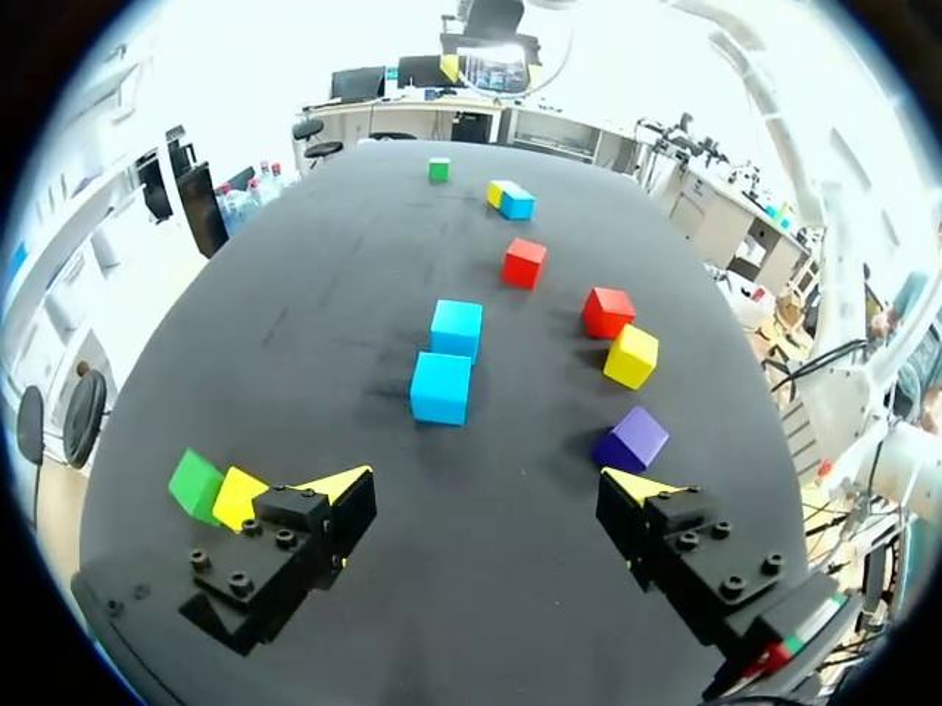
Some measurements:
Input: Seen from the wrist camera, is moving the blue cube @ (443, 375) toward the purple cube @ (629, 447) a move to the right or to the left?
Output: right
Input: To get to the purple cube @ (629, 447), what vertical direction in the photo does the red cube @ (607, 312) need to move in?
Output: down
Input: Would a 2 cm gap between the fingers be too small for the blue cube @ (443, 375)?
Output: yes
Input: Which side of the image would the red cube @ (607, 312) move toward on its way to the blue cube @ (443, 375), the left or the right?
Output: left
